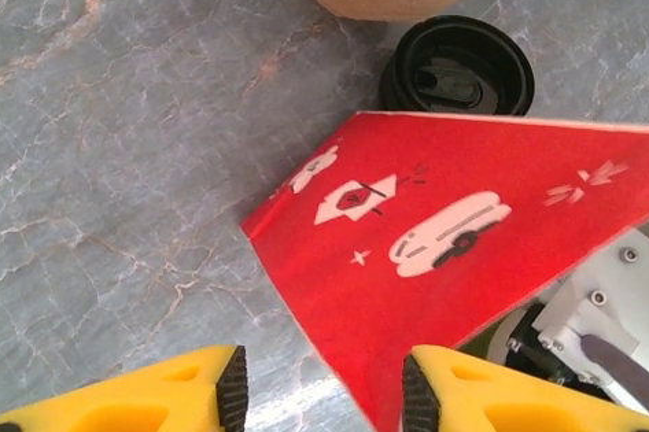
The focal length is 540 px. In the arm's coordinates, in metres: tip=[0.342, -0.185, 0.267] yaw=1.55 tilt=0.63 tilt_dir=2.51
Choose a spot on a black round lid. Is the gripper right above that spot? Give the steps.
Black round lid: pixel (456, 67)
Going straight down, the gripper lands at: (168, 249)
Error right in the picture ≈ 0.182 m
Error up in the picture ≈ 0.117 m
Picture right, in the arm's axes = (cos(yaw), sin(yaw)) = (cos(1.55), sin(1.55)) = (0.021, 1.000)
Picture up, in the arm's axes = (-sin(yaw), cos(yaw)) = (-1.000, 0.021)
Move = error right × picture right + error up × picture up = 0.182 × (0.021, 1.000) + 0.117 × (-1.000, 0.021) = (-0.113, 0.184) m
Target = tip + move = (0.342, -0.185) + (-0.113, 0.184) = (0.229, -0.001) m
Length of the move = √((-0.113)² + 0.184²) = 0.216 m
Lined up (within 0.02 m)? 0.216 ≥ 0.02, so no
